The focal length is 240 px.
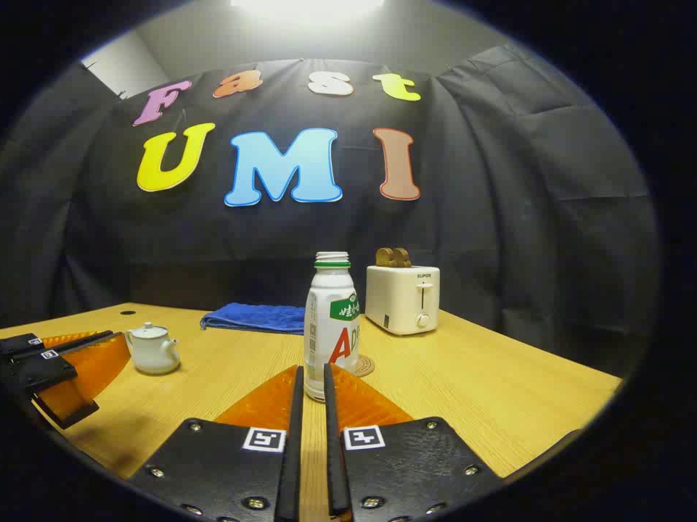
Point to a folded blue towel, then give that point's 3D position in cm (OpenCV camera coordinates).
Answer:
(253, 317), at (-20.1, 14.0, 45.6)

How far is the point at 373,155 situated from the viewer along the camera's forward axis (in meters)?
0.631

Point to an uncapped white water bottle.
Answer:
(331, 326)

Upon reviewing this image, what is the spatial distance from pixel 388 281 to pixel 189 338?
1.356 feet

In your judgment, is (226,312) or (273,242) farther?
(273,242)

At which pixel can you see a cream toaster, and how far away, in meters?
(403,299), 0.426 meters

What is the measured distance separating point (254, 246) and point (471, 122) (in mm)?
879

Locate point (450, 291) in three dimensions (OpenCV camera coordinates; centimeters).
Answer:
(31.5, 10.3, 66.0)

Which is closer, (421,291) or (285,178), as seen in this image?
(421,291)

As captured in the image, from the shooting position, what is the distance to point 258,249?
568mm

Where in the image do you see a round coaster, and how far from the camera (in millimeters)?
(364, 365), 307 millimeters

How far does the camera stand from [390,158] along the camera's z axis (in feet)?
2.114

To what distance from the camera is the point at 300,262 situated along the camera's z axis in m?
0.595

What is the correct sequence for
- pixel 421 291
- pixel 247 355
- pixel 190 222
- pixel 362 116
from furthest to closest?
1. pixel 362 116
2. pixel 190 222
3. pixel 421 291
4. pixel 247 355

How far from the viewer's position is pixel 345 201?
609mm

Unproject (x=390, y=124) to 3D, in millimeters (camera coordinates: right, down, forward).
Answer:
(160, -515, 646)

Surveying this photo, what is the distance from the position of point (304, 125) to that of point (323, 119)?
67 mm

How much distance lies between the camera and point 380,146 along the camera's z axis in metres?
0.637

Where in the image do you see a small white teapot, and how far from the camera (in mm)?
(153, 349), 194 mm

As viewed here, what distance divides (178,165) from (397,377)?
0.802 meters

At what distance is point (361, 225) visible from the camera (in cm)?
63.0

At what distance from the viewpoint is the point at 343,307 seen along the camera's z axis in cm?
20.5
